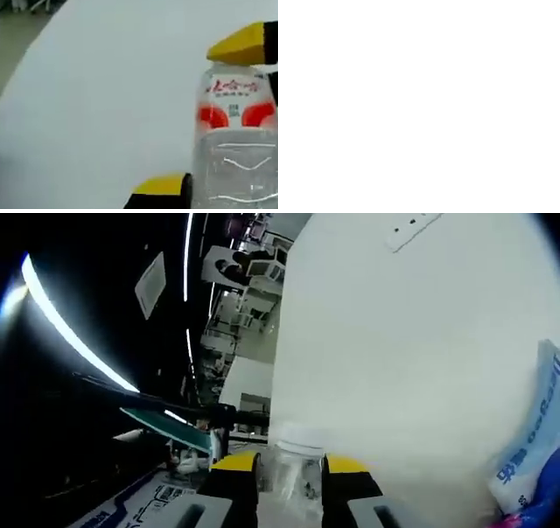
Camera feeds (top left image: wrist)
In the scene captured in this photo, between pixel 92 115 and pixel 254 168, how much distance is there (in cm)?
26.5

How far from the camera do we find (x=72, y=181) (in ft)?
0.860

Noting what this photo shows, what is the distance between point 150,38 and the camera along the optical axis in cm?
45.1

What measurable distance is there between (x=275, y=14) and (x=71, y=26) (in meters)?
0.530

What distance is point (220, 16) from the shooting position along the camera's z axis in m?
0.497

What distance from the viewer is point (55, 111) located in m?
0.346

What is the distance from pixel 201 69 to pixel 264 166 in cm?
29.0

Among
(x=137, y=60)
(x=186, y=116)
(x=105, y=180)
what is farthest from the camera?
(x=137, y=60)

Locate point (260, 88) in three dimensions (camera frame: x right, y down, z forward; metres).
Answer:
(0.073, -0.009, 0.125)

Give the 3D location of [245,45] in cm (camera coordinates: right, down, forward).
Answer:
(7.1, -4.0, 13.8)

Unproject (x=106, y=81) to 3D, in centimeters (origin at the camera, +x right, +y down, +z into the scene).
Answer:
(-5.4, -3.5, 37.5)

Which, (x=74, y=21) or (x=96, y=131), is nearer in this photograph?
(x=96, y=131)

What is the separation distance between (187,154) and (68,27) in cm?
43.1

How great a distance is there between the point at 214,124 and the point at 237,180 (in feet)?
0.116

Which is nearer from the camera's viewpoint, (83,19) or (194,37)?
(194,37)

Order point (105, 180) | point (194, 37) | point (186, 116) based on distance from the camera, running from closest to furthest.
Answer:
1. point (105, 180)
2. point (186, 116)
3. point (194, 37)

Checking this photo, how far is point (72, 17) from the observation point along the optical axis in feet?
1.883

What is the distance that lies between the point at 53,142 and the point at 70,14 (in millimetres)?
411

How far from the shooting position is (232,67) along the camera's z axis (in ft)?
0.485

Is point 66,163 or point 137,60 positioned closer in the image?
point 66,163

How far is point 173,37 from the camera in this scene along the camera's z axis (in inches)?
17.60

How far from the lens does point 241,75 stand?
0.138 meters

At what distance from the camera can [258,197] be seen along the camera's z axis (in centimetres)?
8.4
